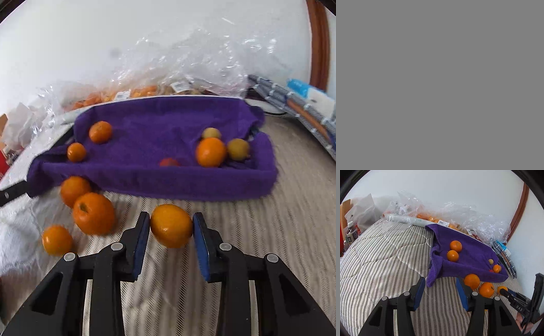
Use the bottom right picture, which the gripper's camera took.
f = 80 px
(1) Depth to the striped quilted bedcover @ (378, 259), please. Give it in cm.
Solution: 13.7 cm.
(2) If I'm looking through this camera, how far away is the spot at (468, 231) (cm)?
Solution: 39.9 cm.
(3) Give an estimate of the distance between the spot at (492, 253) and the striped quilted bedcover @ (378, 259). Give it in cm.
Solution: 46.8 cm.
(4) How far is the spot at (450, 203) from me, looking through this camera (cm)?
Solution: 37.1 cm.
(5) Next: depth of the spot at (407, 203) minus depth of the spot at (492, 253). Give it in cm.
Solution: -11.9 cm.
